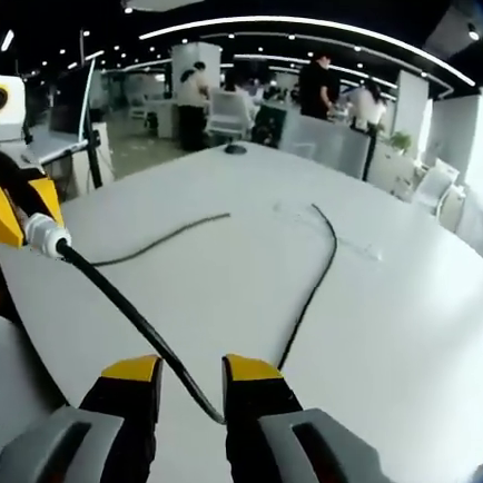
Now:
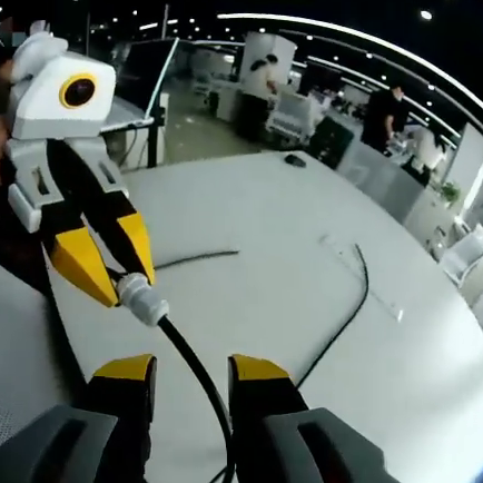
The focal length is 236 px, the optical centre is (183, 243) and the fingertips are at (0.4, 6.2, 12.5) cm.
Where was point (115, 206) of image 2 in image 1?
[28, 175]
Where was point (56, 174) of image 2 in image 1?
out of view
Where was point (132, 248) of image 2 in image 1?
[40, 199]
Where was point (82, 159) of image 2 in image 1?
[6, 153]
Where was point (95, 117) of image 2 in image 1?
[13, 120]
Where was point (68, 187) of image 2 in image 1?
out of view
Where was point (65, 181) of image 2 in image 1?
out of view
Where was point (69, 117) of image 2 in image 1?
out of view
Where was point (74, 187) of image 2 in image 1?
out of view
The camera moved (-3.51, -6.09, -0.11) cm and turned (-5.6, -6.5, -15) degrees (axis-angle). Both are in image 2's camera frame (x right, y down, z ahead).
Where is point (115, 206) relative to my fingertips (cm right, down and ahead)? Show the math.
In image 1: (28, 175)
Lens distortion: too large to triangulate
Depth by eye ≈ 14.8 cm
Right of the camera ≈ -4.4 cm
Down from the camera ≈ -2.4 cm
From the fingertips = (right, down, depth) − fingertips = (-4.4, -2.4, 14.8) − (0.4, 6.2, 12.5) = (-4.8, -8.6, 2.3) cm
Between the fingers? no
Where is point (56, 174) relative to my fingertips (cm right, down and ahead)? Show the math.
In image 1: out of view, so can't triangulate
Depth by eye ≈ 14.4 cm
Right of the camera ≈ -9.0 cm
Down from the camera ≈ -4.9 cm
From the fingertips = (right, down, depth) − fingertips = (-9.0, -4.9, 14.4) − (0.4, 6.2, 12.5) = (-9.4, -11.1, 1.9) cm
Between the fingers? no
